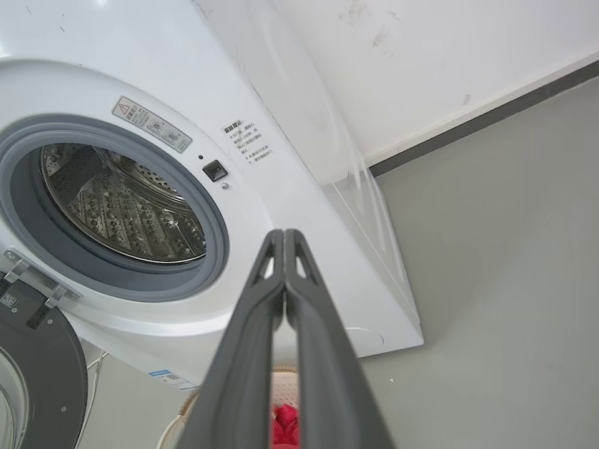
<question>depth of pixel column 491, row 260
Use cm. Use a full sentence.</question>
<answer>The distance between the lens and pixel column 491, row 260 is 61.8 centimetres.</answer>
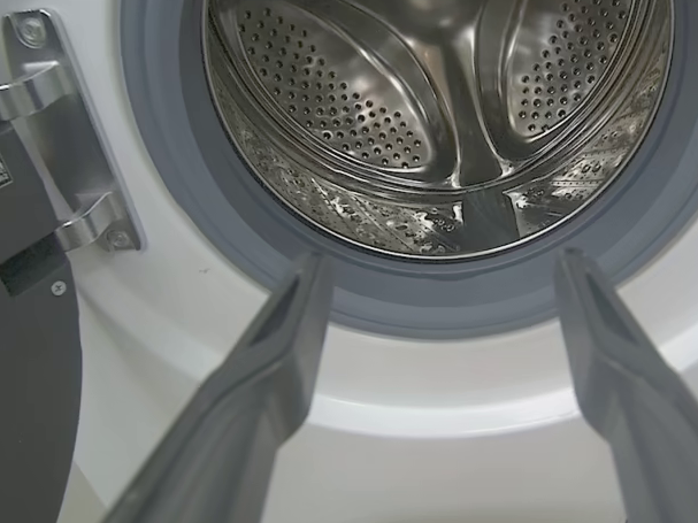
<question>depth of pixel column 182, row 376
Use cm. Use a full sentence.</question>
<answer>The distance between the lens and pixel column 182, row 376 is 41.5 centimetres.</answer>
